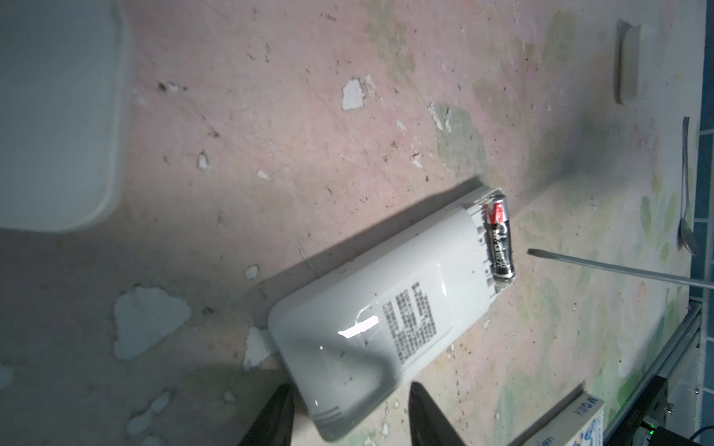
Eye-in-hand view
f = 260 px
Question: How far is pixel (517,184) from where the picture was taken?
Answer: approximately 0.164m

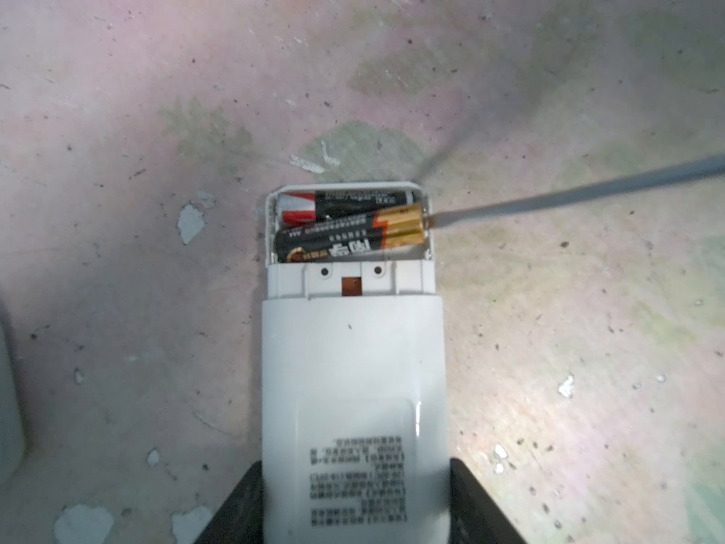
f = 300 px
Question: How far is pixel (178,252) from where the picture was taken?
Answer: approximately 0.099m

